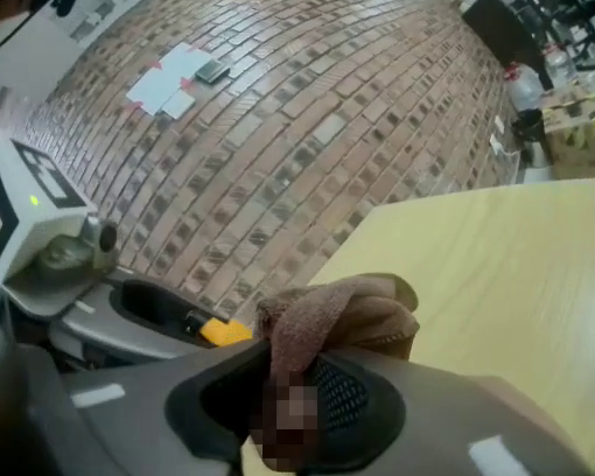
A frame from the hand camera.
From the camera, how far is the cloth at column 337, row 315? Close to 83 mm.
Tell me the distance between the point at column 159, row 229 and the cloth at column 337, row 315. Best guess: 572 mm.
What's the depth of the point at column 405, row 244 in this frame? 273 mm from the camera.
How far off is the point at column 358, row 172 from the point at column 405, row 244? About 320 mm apart.
